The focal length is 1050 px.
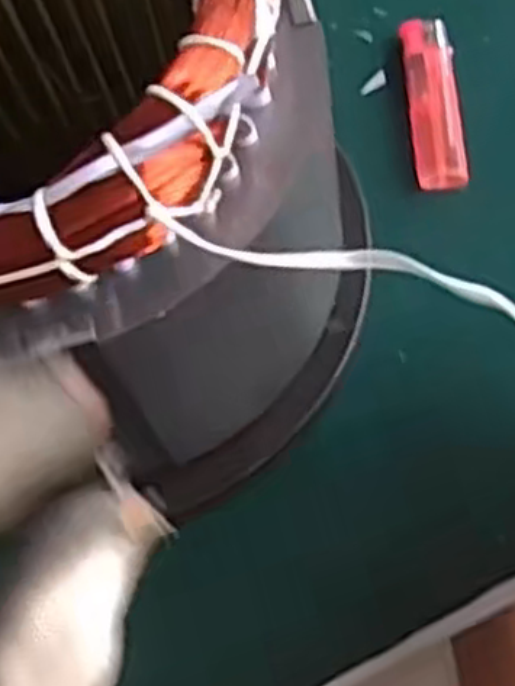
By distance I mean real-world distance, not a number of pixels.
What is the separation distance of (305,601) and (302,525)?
0.071ft

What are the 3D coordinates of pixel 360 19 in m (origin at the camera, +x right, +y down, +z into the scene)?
(0.044, -0.142, 0.448)

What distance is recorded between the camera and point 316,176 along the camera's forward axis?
290 millimetres

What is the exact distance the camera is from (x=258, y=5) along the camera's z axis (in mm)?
239

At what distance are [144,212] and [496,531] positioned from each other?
0.632 feet

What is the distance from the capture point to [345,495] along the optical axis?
1.102ft

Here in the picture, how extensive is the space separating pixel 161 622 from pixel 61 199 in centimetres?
14.9

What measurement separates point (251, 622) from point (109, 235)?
147mm

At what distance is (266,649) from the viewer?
326 mm

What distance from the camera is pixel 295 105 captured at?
11.13 inches

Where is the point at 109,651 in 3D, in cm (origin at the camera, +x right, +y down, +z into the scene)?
(-2.5, 5.3, 19.7)

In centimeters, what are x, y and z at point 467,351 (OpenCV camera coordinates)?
(7.7, 0.3, 38.3)

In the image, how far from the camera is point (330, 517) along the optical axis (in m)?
0.34

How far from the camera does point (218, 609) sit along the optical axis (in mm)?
327

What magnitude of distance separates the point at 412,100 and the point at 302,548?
0.19 m

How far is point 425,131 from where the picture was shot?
41.4 cm

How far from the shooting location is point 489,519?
363 millimetres

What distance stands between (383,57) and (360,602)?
0.23m
